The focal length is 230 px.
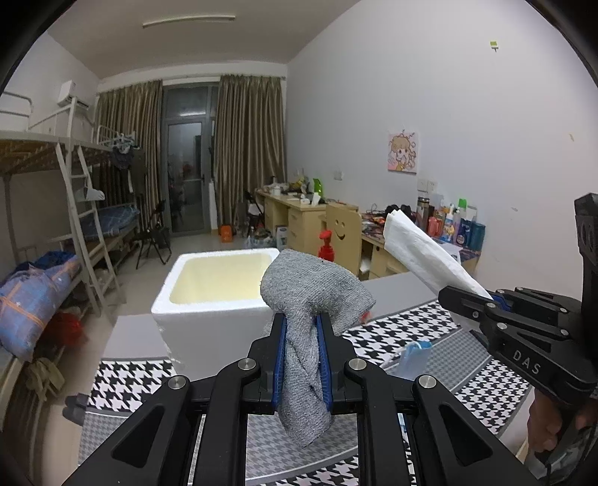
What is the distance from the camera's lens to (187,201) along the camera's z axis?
3433mm

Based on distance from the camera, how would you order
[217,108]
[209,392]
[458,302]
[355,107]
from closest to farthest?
[209,392]
[458,302]
[355,107]
[217,108]

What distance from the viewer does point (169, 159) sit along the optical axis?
3.057 metres

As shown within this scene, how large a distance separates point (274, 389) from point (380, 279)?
2.114ft

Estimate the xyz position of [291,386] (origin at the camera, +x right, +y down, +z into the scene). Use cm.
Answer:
(-0.4, 5.5, 9.0)

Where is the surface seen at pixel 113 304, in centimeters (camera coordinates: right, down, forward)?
(-175.3, 40.9, 159.7)

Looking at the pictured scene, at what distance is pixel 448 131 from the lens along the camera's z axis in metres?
1.043

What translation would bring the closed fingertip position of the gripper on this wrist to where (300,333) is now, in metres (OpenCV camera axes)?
(0.000, 0.000, -0.025)

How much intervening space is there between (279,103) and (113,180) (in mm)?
3034

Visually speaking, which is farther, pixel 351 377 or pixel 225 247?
pixel 225 247

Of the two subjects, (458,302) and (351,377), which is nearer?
(351,377)

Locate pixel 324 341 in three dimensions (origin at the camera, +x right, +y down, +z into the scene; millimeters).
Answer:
(10, 34, 92)

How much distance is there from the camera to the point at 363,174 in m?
1.924

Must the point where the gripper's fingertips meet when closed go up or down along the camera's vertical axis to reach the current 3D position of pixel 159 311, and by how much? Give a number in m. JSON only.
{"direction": "down", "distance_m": 0.021}

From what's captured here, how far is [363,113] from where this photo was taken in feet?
5.670

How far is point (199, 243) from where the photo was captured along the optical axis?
10.637 ft

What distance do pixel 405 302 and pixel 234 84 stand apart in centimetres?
397.1

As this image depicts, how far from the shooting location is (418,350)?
0.850 feet

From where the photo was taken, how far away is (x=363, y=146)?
1835 millimetres

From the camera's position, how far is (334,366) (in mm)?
75

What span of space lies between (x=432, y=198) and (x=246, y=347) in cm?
141.3

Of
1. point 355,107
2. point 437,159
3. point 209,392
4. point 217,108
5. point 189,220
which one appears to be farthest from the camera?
point 189,220

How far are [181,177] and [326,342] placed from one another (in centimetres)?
398.2

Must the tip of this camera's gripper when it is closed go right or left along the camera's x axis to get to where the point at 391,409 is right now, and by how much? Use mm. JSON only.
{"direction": "right", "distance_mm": 26}

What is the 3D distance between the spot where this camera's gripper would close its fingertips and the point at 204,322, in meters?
0.145

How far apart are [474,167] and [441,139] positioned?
300mm

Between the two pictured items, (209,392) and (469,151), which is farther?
(469,151)
